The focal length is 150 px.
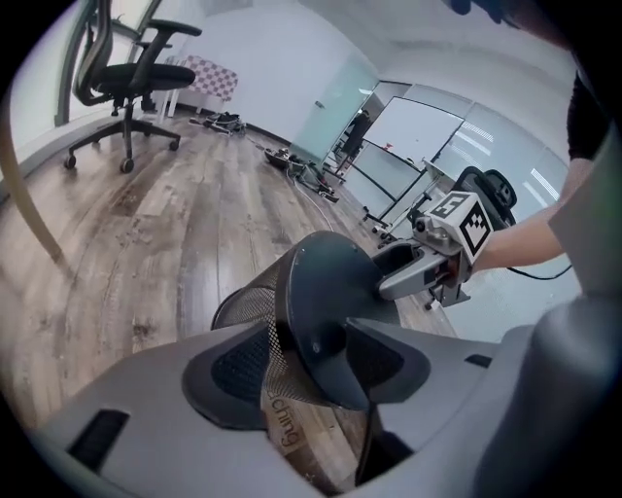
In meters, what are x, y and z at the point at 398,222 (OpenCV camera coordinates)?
(1.043, -0.315, 1.496)

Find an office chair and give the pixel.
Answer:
(125, 73)

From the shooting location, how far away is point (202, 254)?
367mm

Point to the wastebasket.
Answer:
(321, 292)

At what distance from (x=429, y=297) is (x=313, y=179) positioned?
1620 mm

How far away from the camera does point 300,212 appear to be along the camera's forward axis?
87.0 centimetres

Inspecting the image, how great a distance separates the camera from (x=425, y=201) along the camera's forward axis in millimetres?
1182

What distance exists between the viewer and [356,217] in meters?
1.495

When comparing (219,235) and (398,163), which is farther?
(398,163)

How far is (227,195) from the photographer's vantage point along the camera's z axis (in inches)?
23.75

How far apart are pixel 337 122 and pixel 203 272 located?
3.456 m

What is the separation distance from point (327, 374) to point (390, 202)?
2.247 m

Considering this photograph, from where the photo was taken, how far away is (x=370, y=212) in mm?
2082

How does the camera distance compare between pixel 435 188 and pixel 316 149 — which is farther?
pixel 316 149

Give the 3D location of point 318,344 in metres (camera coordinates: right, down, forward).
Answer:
(0.007, 0.060, 0.083)

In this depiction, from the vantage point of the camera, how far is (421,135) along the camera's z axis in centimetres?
118.6

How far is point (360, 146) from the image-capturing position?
7.328 feet

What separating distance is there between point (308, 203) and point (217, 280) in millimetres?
836

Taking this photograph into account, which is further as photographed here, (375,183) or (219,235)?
(375,183)
